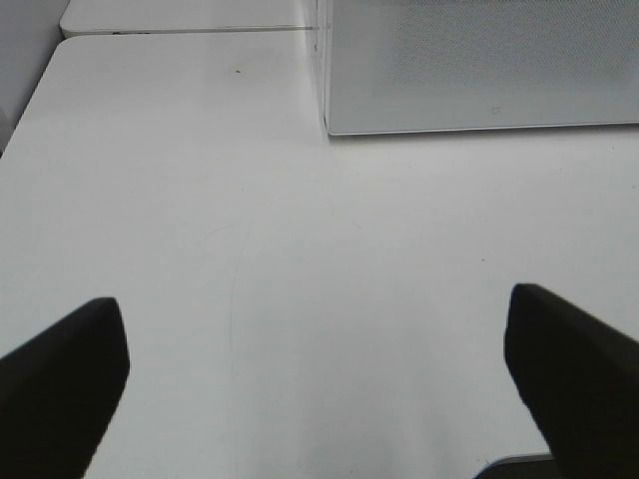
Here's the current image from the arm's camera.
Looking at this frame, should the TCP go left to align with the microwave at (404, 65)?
no
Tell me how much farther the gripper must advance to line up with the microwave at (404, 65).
about 39.6cm
